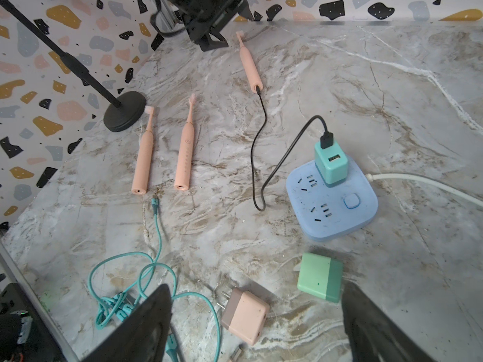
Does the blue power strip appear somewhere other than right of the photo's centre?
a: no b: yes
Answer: a: no
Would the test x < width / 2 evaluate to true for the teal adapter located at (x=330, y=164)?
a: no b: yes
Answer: a: no
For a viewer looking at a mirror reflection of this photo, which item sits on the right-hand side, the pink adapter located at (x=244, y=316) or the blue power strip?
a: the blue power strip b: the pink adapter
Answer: b: the pink adapter
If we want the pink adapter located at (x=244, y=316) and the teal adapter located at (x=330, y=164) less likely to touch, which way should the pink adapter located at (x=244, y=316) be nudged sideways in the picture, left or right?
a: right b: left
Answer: b: left
